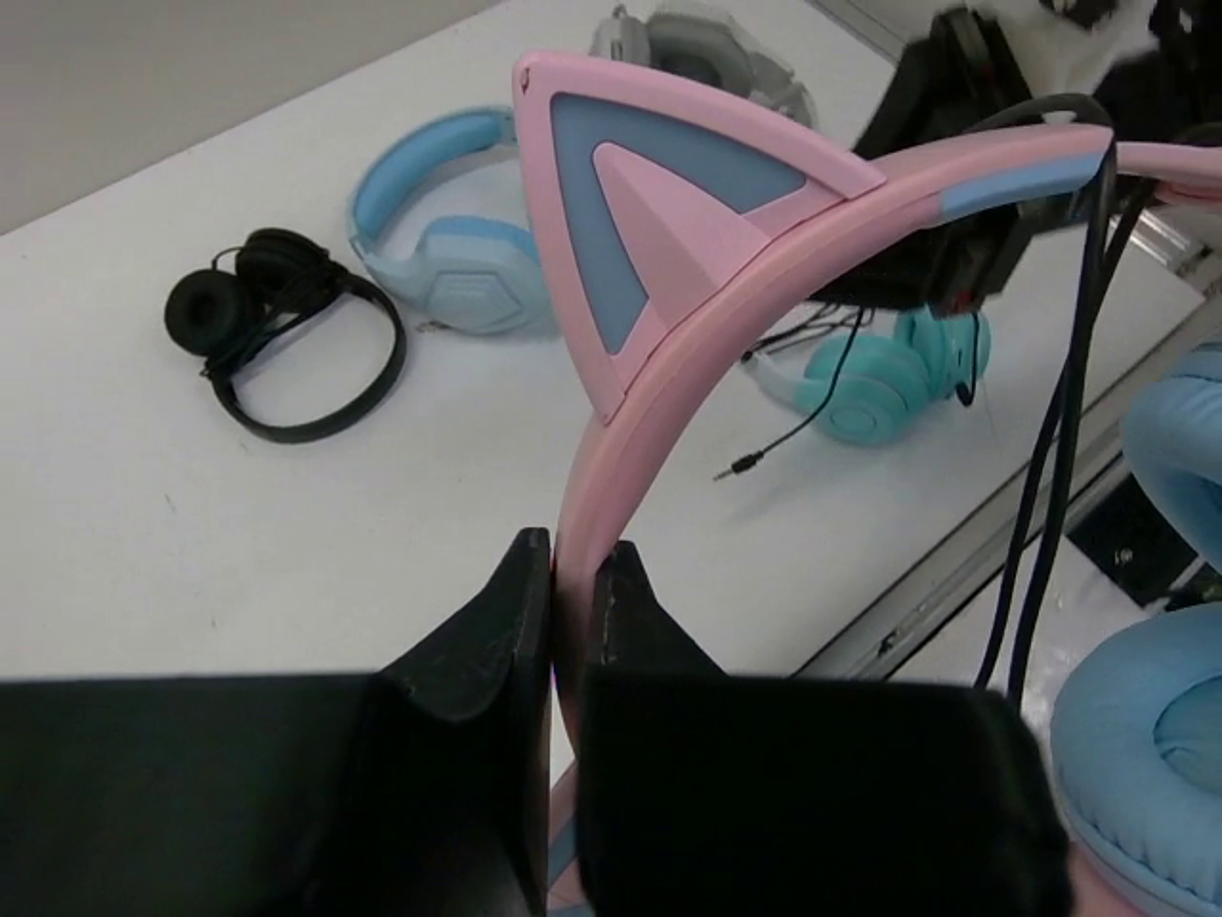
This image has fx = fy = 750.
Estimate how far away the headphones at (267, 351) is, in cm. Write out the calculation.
Actual span ≈ 14.3 cm
Opposite edges: (214, 391), (364, 279)
Span in the image = √((364 - 214)² + (391 - 279)²) = 187 px
Depth = focal length · actual span / span in the image = 750 · 14.3 / 187 = 57.4 cm
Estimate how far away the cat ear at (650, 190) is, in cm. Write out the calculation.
Actual span ≈ 3.9 cm
Opposite edges: (533, 54), (728, 280)
Span in the image = √((728 - 533)² + (280 - 54)²) = 298 px
Depth = focal length · actual span / span in the image = 750 · 3.9 / 298 = 9.8 cm
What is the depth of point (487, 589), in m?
0.107
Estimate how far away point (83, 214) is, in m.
0.653
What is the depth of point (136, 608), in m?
0.510
